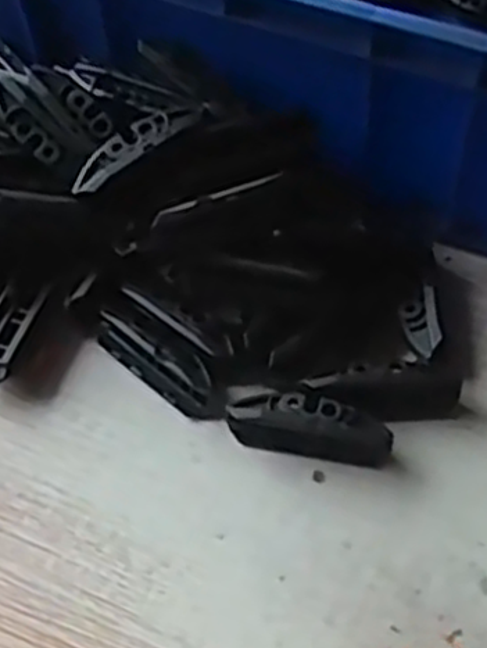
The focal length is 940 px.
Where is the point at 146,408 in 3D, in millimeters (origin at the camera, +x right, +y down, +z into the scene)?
(-44, 38, 430)

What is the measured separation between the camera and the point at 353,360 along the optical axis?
1.424 ft

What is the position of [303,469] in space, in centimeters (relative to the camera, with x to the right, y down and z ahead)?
(2.6, 6.4, 41.0)

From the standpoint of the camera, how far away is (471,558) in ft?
1.258

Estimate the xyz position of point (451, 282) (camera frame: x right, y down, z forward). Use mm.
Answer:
(106, -21, 474)

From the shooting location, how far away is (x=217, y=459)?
413 mm

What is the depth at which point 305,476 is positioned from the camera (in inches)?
16.05

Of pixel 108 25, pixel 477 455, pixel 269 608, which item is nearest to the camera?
pixel 269 608

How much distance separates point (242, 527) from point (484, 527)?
0.102m

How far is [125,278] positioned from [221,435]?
0.091m

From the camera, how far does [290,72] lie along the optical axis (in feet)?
1.438

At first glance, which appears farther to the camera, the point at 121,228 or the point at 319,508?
the point at 121,228

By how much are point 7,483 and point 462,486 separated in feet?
0.645

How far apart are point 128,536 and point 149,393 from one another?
0.069 metres

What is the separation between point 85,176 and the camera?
0.433 meters

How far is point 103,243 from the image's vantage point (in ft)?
1.474

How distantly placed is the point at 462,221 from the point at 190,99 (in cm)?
14.9

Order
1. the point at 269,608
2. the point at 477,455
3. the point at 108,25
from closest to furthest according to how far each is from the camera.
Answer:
the point at 269,608, the point at 477,455, the point at 108,25

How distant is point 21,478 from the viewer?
0.414 meters

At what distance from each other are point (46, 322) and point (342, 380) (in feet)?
0.464

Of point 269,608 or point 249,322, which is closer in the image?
point 269,608

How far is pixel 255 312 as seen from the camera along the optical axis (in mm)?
434
